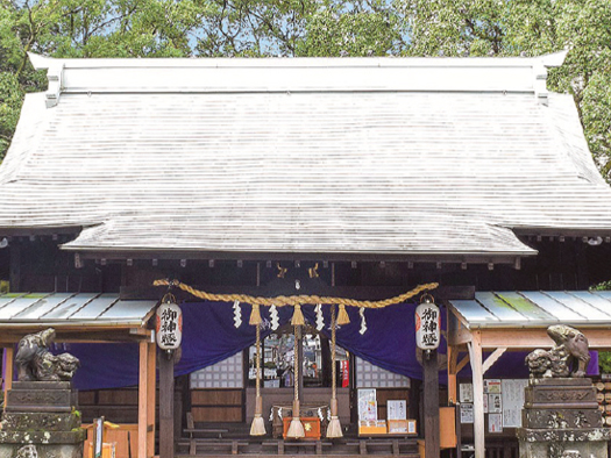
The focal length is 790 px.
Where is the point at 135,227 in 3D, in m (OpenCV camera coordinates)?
(-2.55, -0.02, 11.83)

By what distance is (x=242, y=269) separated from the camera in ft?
39.9

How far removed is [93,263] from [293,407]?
12.8 feet

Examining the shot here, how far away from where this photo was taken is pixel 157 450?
40.4ft

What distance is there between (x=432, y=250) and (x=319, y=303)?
6.11 feet

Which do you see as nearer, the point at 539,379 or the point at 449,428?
the point at 539,379

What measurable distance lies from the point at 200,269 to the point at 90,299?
5.95 feet

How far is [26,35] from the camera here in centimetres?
2516

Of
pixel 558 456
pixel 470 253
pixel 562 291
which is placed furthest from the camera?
pixel 562 291

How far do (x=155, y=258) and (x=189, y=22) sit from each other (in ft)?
55.2

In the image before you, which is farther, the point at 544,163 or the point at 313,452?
the point at 544,163

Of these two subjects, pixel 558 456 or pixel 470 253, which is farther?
pixel 470 253

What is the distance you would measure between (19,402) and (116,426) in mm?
2302

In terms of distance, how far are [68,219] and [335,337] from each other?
4.61m

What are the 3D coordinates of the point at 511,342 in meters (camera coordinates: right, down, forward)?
(2.78, 1.54, 10.60)

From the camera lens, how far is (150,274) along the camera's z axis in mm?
12097

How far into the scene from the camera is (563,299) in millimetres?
12047

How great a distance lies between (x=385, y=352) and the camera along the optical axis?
12.2 m

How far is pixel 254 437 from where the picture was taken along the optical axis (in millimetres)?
12419

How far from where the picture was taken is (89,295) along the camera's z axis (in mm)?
12549

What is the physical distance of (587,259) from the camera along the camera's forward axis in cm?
1391

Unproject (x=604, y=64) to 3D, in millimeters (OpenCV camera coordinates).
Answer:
(8094, -4450, 21380)

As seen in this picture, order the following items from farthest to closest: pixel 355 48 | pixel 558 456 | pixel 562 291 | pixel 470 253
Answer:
pixel 355 48 > pixel 562 291 > pixel 470 253 > pixel 558 456
